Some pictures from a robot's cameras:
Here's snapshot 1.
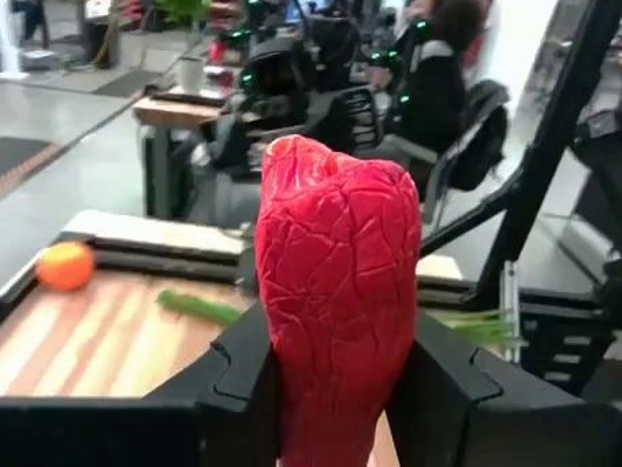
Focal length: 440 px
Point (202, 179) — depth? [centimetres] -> 255.6 cm
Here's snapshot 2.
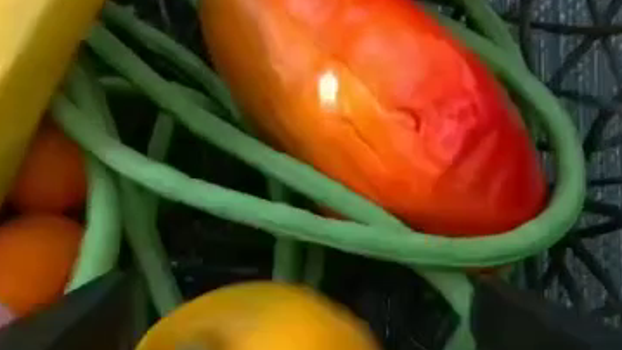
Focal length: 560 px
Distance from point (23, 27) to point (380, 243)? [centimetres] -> 9.0 cm
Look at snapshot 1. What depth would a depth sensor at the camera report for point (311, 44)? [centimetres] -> 42.8 cm
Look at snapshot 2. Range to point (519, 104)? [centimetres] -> 15.0 cm
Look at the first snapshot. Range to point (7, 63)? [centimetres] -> 463.1 cm
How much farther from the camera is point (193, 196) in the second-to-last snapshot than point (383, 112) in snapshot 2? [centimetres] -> 224.3 cm
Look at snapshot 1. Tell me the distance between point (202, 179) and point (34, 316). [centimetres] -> 200.6 cm
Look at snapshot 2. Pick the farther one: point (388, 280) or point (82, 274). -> point (388, 280)
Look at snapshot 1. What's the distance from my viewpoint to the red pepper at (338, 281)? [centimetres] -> 7.3 cm
